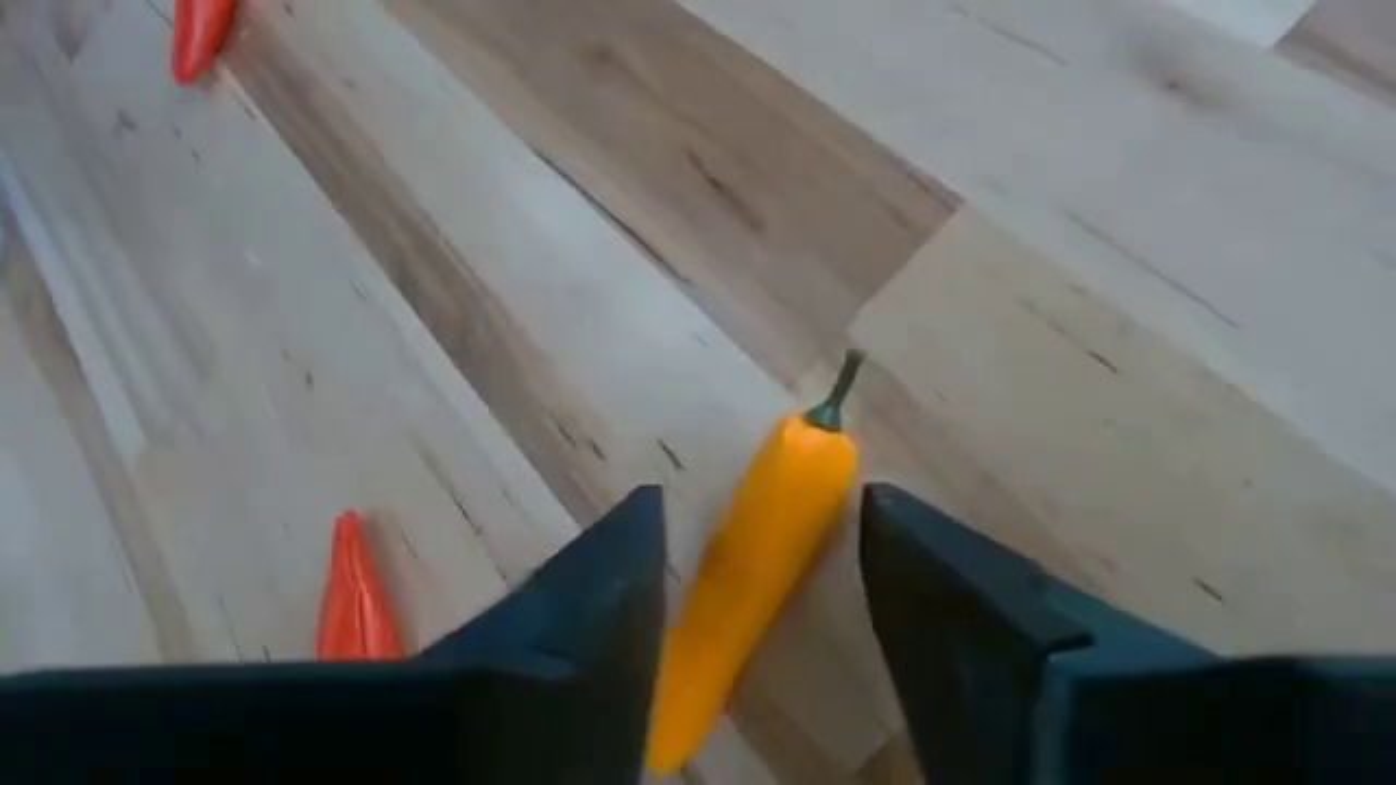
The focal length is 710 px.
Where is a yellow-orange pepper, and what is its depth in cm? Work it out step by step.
Location: (753, 557)
Opposite edges: (710, 534), (796, 585)
Size in pixels = √((796 − 710)² + (585 − 534)²) = 100 px
Real size ≈ 1.5 cm
Depth = focal length × real size ÷ size in pixels = 710 × 1.5 ÷ 100 = 10.7 cm
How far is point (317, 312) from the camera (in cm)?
16.7
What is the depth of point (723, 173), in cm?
13.5
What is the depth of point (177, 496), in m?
0.17
